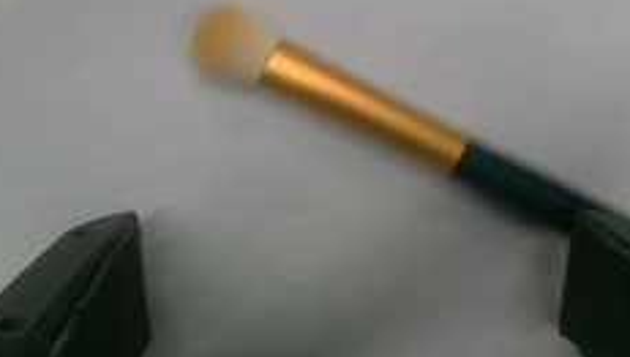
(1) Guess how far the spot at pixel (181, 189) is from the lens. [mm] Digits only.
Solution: 102
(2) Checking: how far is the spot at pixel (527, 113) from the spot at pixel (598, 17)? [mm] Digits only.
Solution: 22
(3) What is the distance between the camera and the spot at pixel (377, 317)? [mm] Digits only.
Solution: 103
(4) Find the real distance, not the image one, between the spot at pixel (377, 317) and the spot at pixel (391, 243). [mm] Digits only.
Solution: 13
